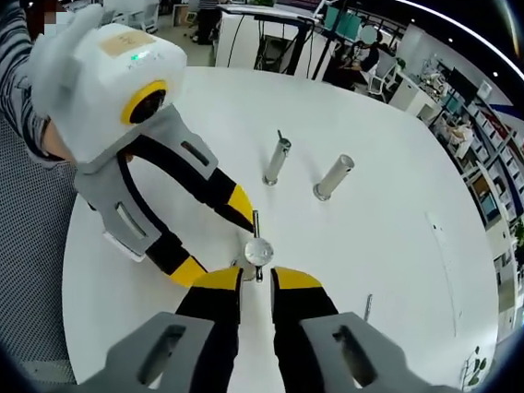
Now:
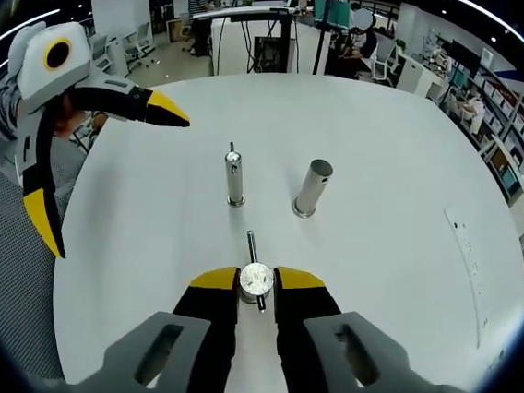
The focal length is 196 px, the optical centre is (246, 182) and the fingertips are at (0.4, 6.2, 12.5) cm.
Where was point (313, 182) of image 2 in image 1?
[338, 171]
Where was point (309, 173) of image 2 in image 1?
[336, 163]
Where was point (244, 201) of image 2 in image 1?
[277, 181]
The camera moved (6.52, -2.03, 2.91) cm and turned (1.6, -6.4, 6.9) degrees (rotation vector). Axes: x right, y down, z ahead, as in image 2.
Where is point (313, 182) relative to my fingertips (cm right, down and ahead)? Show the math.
Match in image 1: (338, 171)
Lens distortion: too large to triangulate
Depth by eye ≈ 15.9 cm
Right of the camera ≈ 5.6 cm
Down from the camera ≈ 0.0 cm
From the fingertips = (right, down, depth) - fingertips = (5.6, 0.0, 15.9) - (0.4, 6.2, 12.5) = (5.2, -6.2, 3.4) cm
Between the fingers? no
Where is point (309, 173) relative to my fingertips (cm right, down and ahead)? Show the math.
Match in image 1: (336, 163)
Lens distortion: too large to triangulate
Depth by eye ≈ 16.0 cm
Right of the camera ≈ 5.3 cm
Down from the camera ≈ -0.7 cm
From the fingertips = (right, down, depth) - fingertips = (5.3, -0.7, 16.0) - (0.4, 6.2, 12.5) = (4.9, -6.9, 3.5) cm
Between the fingers? no
